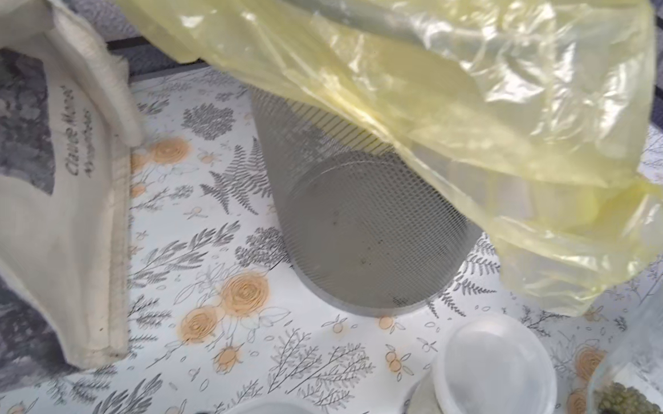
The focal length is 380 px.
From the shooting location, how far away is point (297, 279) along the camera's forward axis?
371 mm

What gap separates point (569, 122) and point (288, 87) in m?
0.10

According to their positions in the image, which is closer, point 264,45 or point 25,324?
point 264,45

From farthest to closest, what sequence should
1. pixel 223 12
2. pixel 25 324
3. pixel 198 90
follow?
pixel 198 90 > pixel 25 324 > pixel 223 12

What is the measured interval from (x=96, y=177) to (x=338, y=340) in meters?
0.25

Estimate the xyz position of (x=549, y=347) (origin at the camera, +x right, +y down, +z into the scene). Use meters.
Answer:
(0.204, 0.123, 0.328)

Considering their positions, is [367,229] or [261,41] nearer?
[261,41]

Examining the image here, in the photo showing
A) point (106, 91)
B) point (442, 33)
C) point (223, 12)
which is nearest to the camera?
point (442, 33)

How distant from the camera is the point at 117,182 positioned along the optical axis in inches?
16.59

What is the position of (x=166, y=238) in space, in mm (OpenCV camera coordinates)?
(-150, 28, 397)

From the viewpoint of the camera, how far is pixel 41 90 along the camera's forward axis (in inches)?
14.91

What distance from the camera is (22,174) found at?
11.94 inches

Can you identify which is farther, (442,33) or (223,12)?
(223,12)

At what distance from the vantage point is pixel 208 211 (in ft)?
1.37

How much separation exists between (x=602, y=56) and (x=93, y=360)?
1.215 feet

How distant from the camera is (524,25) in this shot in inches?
4.37

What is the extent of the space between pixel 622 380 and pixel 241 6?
0.874ft

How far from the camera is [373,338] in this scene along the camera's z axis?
337mm

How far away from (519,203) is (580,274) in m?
0.05

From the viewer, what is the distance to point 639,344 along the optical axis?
0.19 m

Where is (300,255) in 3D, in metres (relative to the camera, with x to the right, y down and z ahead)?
(-0.023, 0.038, 0.330)

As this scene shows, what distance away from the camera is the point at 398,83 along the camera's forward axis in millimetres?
123

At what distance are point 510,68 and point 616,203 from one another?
0.398ft
